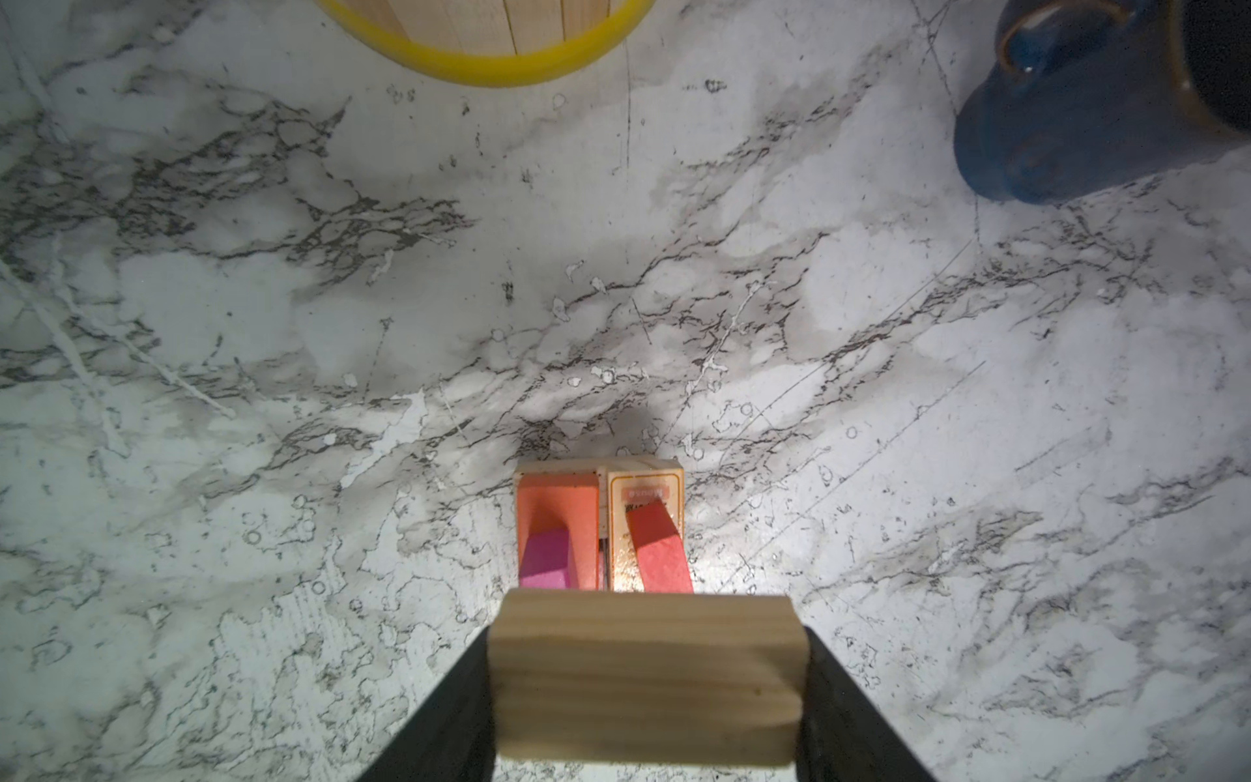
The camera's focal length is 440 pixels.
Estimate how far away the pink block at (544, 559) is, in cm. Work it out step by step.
Physical size ≈ 1.5 cm
Opposite edges: (522, 562), (570, 556)
Apparent size = √((570 - 522)² + (562 - 556)²) = 48 px
Depth = focal length × physical size / apparent size = 440 × 1.5 / 48 = 13.8 cm
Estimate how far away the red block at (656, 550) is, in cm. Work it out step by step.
Physical size ≈ 1.5 cm
Opposite edges: (636, 555), (682, 544)
Apparent size = √((682 - 636)² + (555 - 544)²) = 47 px
Depth = focal length × physical size / apparent size = 440 × 1.5 / 47 = 14.0 cm
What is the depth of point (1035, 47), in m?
0.15
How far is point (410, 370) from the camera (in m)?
0.18
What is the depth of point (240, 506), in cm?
17.2
